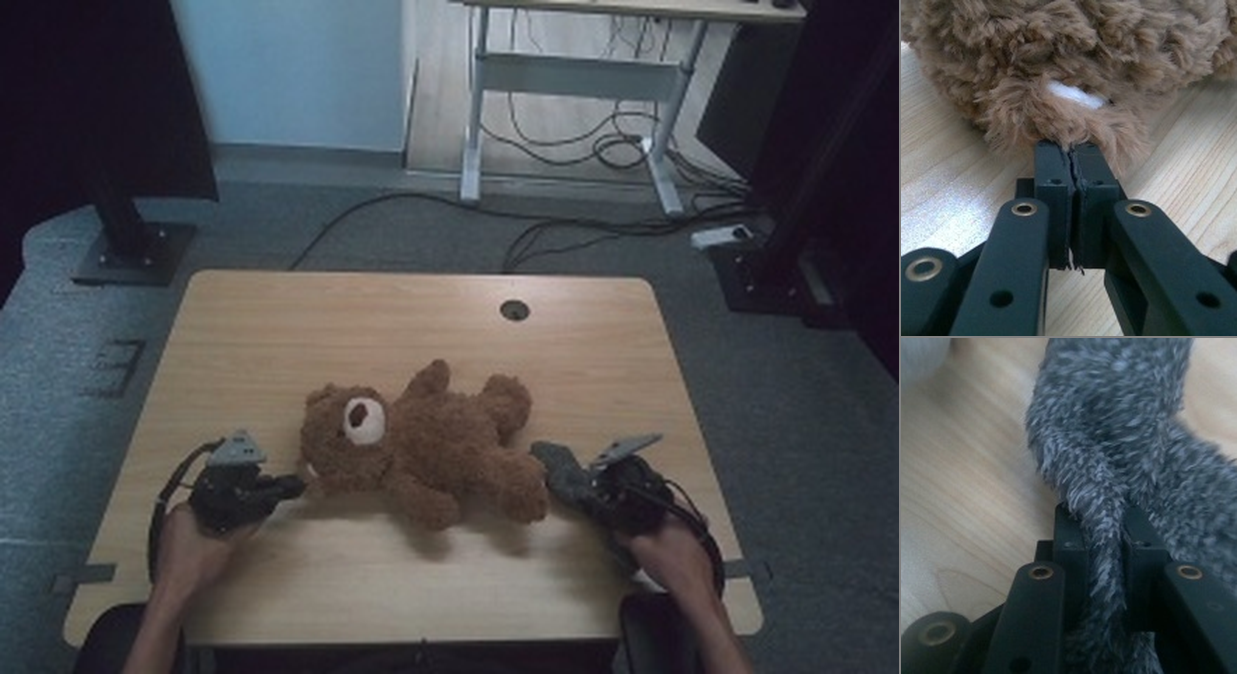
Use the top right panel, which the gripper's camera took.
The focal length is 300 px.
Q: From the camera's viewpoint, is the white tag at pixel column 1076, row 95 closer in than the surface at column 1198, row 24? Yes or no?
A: yes
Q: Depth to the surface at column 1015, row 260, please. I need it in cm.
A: 5.9 centimetres
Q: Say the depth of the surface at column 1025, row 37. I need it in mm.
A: 100 millimetres
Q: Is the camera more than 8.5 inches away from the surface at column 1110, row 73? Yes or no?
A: no
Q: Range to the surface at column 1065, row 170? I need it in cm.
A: 9.2 centimetres
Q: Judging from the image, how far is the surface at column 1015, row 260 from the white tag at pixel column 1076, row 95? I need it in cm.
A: 6.8 centimetres
